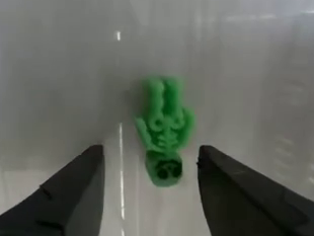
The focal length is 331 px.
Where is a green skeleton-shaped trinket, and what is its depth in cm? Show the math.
Pixel: (162, 139)
Opposite edges: (152, 182), (173, 79)
Size in pixels = sqrt((173 - 152)**2 + (182 - 79)**2) = 105 px
Actual size ~ 3.3 cm
Depth = focal length * actual size / size in pixels = 331 * 3.3 / 105 = 10.4 cm
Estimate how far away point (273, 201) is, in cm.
6.9
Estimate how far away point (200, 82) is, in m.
0.11
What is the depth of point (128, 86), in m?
0.11
